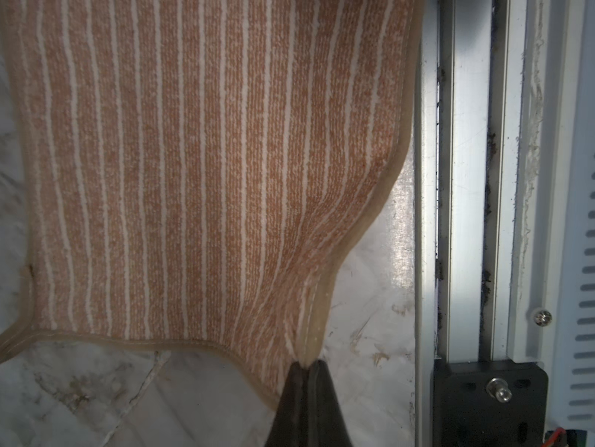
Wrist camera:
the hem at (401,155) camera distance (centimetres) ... 14.4
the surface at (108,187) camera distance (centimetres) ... 16.0
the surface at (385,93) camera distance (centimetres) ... 14.1
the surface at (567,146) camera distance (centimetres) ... 14.0
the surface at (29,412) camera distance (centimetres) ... 18.6
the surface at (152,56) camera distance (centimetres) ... 14.7
